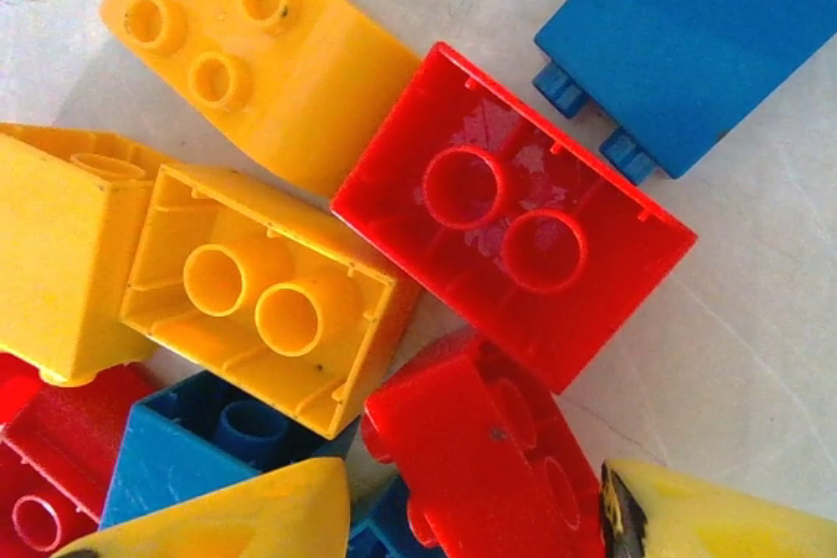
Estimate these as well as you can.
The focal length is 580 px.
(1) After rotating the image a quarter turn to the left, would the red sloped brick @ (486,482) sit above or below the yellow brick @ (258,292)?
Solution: above
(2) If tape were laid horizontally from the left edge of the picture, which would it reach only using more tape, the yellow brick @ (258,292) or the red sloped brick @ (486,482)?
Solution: the red sloped brick
